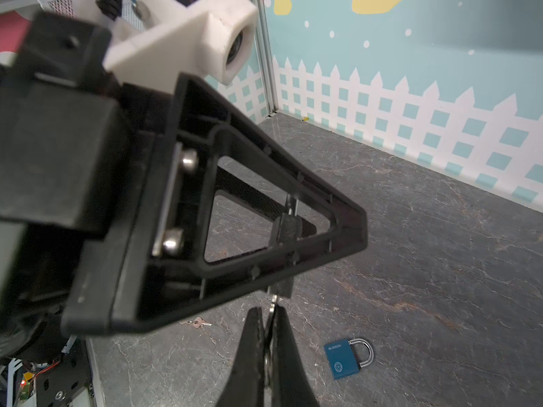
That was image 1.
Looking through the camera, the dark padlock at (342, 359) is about 31.4 cm away.
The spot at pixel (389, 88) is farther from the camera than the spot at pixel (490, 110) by 10.9 cm.
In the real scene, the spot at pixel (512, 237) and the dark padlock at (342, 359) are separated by 35.0 cm, point to point.
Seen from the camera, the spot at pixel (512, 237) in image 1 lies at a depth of 39.2 cm.
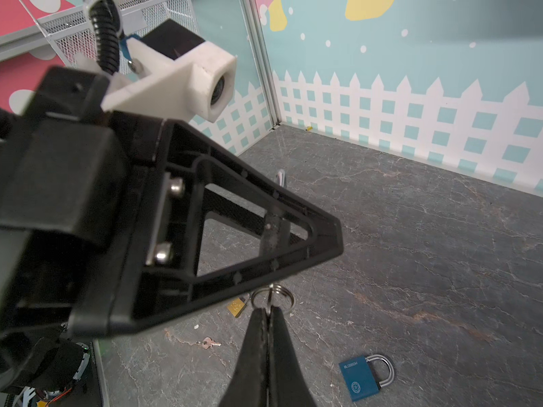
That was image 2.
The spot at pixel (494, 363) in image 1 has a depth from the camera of 29.9 cm.
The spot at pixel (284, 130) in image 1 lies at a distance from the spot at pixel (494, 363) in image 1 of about 63.4 cm.
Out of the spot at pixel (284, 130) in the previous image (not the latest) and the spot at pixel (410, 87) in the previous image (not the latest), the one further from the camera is the spot at pixel (284, 130) in the previous image (not the latest).
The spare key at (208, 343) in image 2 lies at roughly 37.6 cm from the camera.
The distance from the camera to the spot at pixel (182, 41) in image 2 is 12.2 cm.
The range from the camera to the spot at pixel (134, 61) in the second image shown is 11.7 cm.
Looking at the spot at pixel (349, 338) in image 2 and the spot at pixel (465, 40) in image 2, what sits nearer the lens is the spot at pixel (349, 338) in image 2.
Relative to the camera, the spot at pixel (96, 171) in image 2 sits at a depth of 5.4 cm.
